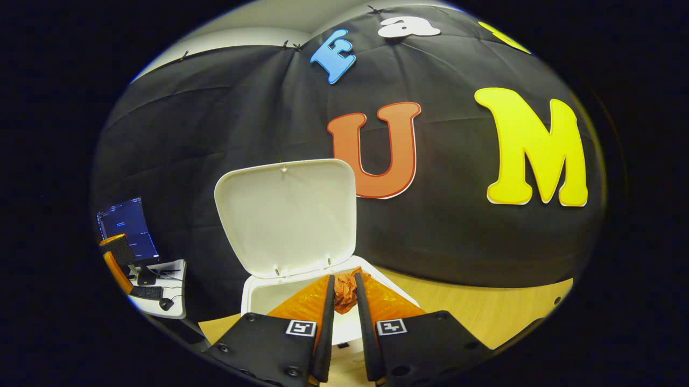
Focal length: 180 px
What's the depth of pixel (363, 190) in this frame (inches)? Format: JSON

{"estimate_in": 22.6}

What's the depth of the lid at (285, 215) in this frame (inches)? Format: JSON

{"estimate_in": 9.1}

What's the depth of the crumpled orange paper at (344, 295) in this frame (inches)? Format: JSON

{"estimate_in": 4.4}

